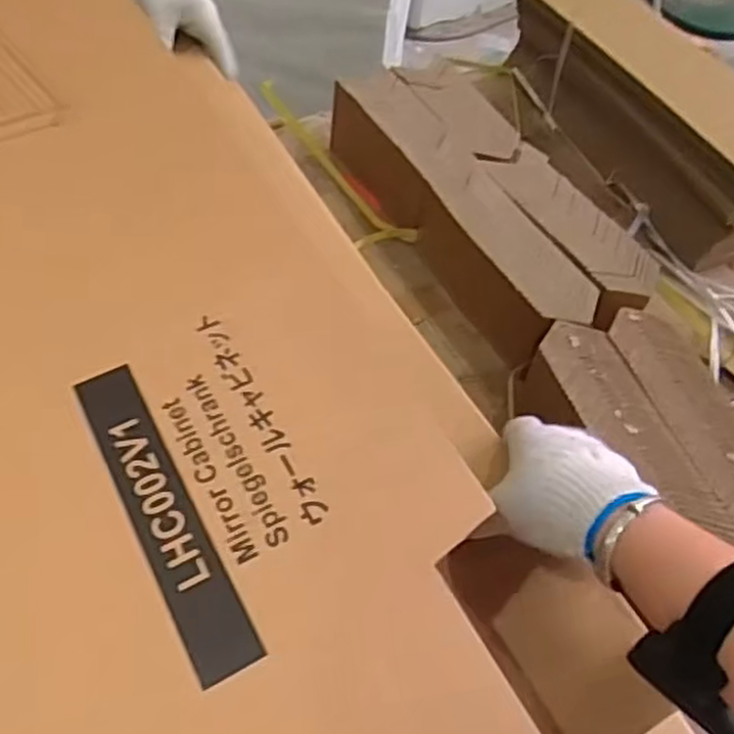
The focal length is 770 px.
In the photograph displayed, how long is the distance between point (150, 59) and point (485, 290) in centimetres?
41.6

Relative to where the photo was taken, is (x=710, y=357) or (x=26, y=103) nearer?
(x=26, y=103)

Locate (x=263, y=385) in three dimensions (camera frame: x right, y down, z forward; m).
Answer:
(-0.063, 0.011, 0.467)

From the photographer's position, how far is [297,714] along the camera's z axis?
36.5 cm

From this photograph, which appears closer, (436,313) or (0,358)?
(0,358)

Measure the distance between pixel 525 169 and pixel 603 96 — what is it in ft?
0.730

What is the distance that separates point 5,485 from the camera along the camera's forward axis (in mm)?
432

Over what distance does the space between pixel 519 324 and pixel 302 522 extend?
0.443 m

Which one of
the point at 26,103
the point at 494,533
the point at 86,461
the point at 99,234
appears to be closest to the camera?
the point at 86,461

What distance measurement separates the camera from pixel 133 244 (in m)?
0.532

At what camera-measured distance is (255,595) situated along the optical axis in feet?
1.299

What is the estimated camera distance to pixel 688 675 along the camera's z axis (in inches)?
15.86

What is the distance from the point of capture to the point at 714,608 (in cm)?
37.9

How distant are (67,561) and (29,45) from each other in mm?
457

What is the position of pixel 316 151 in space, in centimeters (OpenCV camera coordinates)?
(-7.1, -30.1, 107.9)

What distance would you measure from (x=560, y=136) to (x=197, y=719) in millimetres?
976

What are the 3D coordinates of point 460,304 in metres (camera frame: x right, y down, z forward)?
(0.112, -0.076, 0.929)

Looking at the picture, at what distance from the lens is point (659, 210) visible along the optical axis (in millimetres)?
1007

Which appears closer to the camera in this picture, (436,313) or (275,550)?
(275,550)

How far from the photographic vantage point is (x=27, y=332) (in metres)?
0.490

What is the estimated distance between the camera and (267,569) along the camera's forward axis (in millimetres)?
403

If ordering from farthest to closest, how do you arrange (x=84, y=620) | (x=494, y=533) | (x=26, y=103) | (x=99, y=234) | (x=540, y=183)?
1. (x=540, y=183)
2. (x=26, y=103)
3. (x=99, y=234)
4. (x=494, y=533)
5. (x=84, y=620)

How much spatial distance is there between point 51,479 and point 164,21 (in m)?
0.560
